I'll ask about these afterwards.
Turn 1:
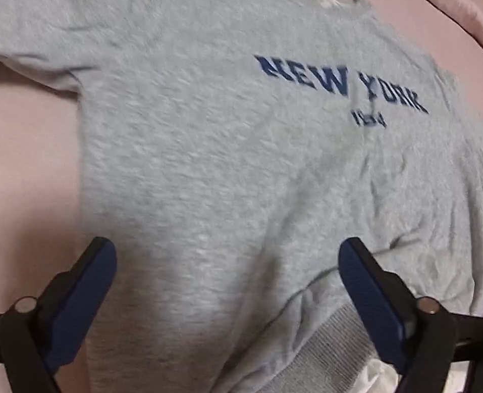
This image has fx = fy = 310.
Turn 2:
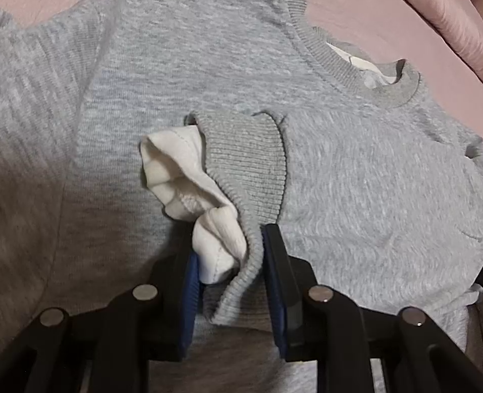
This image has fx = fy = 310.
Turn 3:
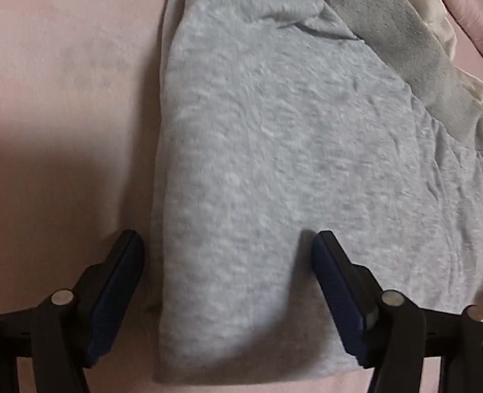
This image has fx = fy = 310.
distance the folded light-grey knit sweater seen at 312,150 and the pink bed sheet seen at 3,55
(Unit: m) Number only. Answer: 0.154
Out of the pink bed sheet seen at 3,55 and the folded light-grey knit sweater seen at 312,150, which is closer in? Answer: pink bed sheet
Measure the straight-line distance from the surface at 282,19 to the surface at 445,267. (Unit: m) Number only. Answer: 0.218
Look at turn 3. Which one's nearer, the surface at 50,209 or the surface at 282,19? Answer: surface at 50,209
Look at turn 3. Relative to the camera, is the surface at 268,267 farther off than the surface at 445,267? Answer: No
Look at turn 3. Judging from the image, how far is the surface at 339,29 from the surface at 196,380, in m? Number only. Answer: 0.206
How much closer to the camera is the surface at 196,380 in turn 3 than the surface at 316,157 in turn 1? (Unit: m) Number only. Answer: 0.114
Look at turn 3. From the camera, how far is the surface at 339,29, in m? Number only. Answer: 0.173
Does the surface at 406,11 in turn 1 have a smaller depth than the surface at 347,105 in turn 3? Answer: No
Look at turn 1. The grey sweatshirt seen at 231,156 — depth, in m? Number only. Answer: 0.184
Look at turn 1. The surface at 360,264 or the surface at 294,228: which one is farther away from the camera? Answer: surface at 294,228
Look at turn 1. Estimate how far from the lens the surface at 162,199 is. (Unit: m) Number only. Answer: 0.158
